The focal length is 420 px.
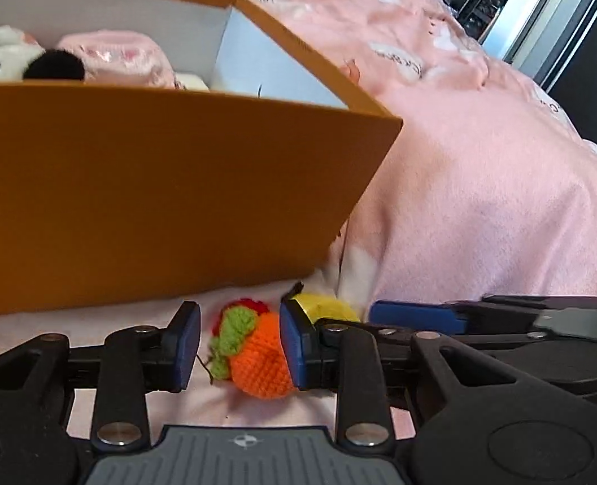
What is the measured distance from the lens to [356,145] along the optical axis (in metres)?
0.200

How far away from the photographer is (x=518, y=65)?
1.815m

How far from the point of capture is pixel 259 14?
29.7cm

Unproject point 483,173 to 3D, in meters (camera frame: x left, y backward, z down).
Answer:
(-0.118, -0.247, -0.042)

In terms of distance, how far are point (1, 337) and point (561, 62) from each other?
2242mm

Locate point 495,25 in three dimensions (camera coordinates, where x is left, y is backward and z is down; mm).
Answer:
(-1677, -2861, -1721)

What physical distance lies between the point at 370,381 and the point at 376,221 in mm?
193

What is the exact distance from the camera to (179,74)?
0.332 meters

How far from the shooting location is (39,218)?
5.34 inches

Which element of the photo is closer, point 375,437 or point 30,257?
point 375,437

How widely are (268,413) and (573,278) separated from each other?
0.608ft

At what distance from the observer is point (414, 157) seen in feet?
0.883

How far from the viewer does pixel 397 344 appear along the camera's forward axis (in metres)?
0.110

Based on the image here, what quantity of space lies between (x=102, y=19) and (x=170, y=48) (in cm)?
6.7

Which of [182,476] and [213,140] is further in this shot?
[213,140]

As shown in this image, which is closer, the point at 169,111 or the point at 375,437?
the point at 375,437

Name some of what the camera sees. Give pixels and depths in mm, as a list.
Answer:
- orange box (62, 195): 134 mm

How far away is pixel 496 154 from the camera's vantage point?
0.252m
